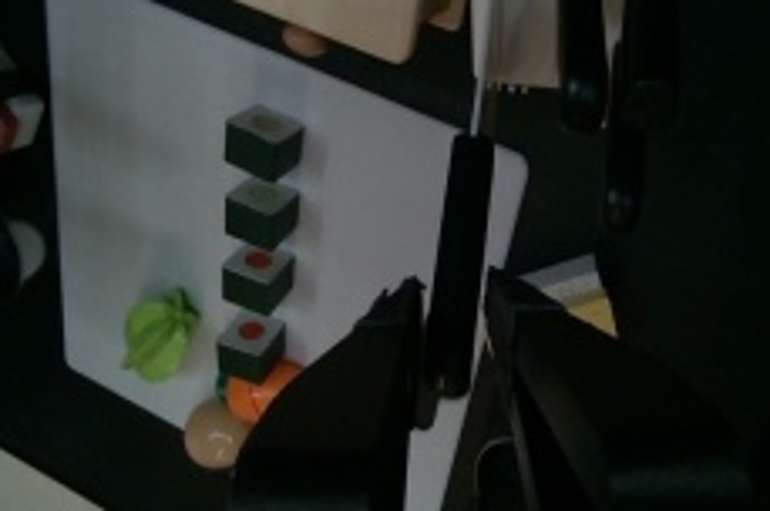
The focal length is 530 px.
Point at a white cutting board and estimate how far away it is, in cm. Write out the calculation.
Position in the image: (146, 92)
Opposite edges: (126, 397), (269, 52)
Size in pixels = √((269 - 126)² + (397 - 52)²) = 373 px
Actual size ≈ 29.0 cm
Depth = focal length · actual size / size in pixels = 530 · 29.0 / 373 = 41.2 cm
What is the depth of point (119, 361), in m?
0.465
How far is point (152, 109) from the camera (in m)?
0.381
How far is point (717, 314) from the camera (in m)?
0.318
